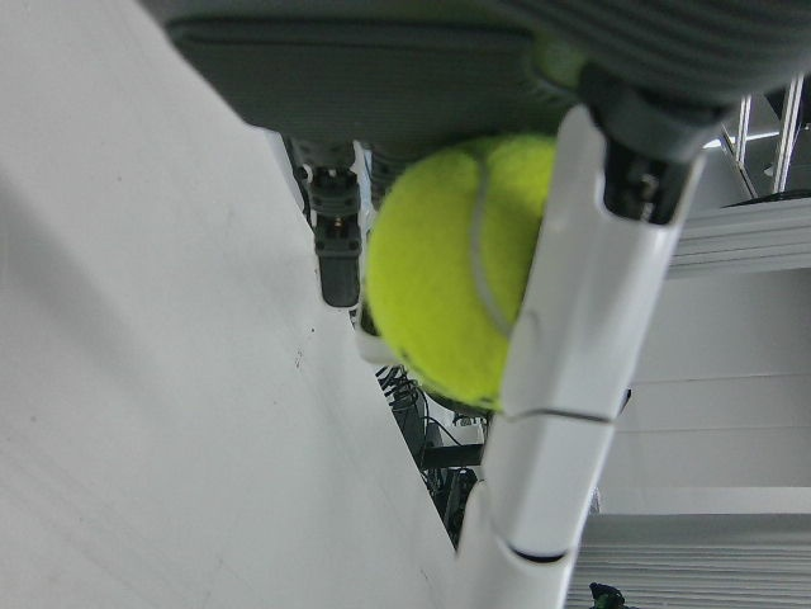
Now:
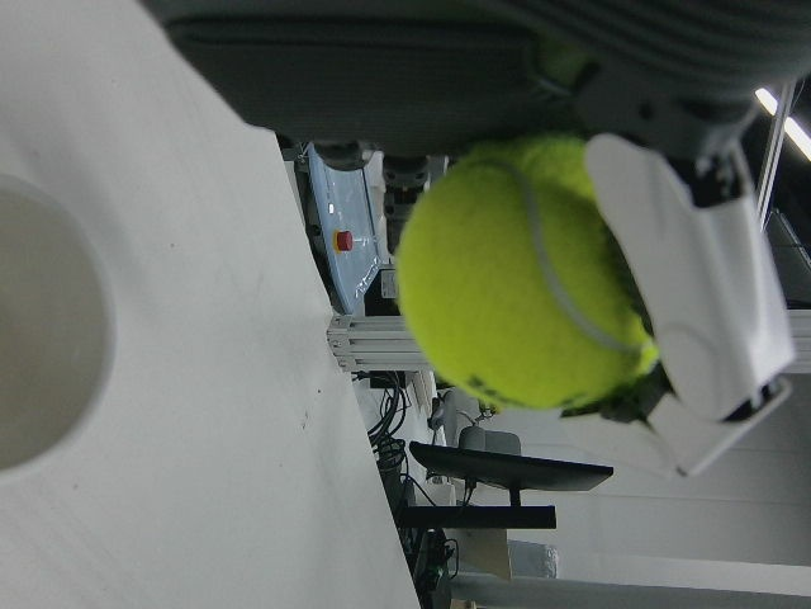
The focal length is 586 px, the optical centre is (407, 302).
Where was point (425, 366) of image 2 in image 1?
hidden
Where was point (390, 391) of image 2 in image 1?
hidden
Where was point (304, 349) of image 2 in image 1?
[291, 288]
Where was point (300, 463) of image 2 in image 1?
[297, 401]
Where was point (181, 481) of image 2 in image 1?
[158, 416]
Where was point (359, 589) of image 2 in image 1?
[377, 524]
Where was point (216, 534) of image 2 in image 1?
[204, 469]
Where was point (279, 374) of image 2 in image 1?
[263, 313]
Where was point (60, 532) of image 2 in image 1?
[21, 463]
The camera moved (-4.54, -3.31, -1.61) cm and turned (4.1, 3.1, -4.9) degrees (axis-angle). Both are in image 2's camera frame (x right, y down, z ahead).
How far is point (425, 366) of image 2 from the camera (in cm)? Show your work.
Match in image 1: hidden, so can't triangulate
Depth by eye ~ 67.0 cm
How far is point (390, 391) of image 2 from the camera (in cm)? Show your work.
Match in image 1: hidden, so can't triangulate
Depth by eye ~ 113.8 cm
